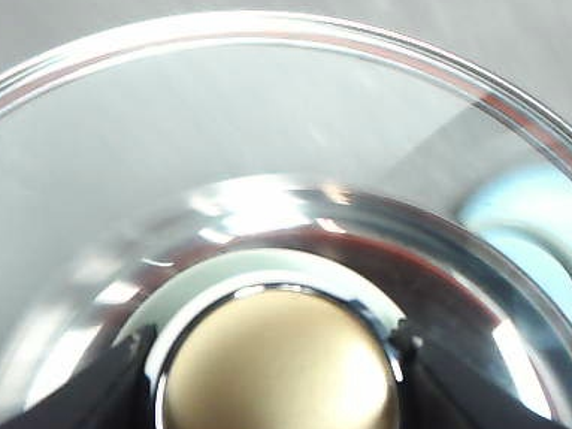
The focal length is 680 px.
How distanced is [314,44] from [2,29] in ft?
1.51

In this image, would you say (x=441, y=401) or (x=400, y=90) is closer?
(x=441, y=401)

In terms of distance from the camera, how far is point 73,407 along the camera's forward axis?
0.10 metres

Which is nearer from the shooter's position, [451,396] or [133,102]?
[451,396]

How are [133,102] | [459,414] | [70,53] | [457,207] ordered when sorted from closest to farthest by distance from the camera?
[459,414] → [70,53] → [457,207] → [133,102]

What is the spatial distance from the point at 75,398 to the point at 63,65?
10.9 cm

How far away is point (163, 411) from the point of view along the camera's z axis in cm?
10.4

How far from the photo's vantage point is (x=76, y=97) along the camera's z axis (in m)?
0.52

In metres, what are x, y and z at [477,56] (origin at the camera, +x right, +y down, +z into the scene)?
(0.156, -0.129, 0.555)

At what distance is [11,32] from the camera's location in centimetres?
56.5

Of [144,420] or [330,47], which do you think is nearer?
[144,420]

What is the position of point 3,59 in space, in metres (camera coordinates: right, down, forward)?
(-0.228, -0.126, 0.546)

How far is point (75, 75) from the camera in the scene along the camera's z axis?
0.18 m

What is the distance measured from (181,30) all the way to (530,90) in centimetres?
41.3

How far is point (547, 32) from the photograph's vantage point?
57.2 centimetres

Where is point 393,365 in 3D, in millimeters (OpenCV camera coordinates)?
(17, 24, 110)

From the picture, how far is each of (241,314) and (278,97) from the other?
441mm

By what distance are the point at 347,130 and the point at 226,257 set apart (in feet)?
1.33

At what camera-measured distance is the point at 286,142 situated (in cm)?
51.0

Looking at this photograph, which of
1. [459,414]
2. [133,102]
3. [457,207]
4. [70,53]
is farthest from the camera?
[133,102]

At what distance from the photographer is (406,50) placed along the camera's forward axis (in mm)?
186

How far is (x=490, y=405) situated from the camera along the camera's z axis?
96 mm

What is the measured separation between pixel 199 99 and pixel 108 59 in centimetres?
35.3
